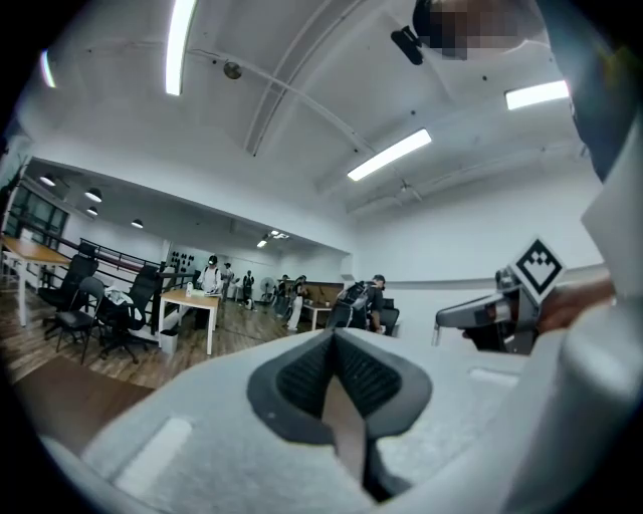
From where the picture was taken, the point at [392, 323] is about 6.6 ft away.
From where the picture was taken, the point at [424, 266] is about 7.5 ft away.
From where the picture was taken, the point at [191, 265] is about 14.4 ft away.
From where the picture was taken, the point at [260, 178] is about 7.7 ft away.
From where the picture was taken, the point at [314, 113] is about 5.4 ft away.
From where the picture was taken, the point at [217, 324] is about 8.8 ft away.
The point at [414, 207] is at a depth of 8.4 ft.
